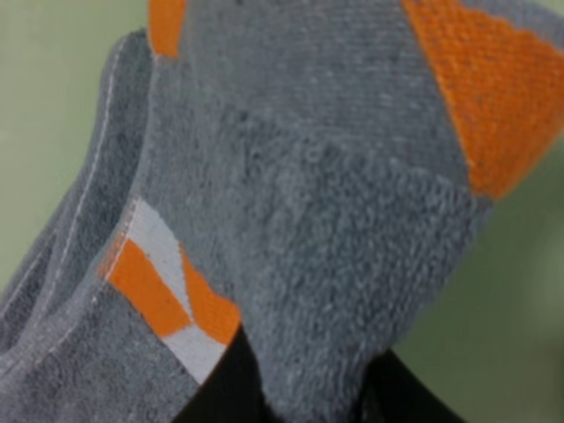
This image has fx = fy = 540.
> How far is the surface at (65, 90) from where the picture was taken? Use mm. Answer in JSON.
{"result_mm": 215}
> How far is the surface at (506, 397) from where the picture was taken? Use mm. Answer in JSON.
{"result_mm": 234}
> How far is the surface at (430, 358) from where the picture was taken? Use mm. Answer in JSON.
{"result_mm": 231}
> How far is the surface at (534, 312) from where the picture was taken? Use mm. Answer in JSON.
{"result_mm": 233}
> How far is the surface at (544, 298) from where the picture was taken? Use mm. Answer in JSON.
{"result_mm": 232}
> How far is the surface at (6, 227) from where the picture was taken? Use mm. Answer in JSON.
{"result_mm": 217}
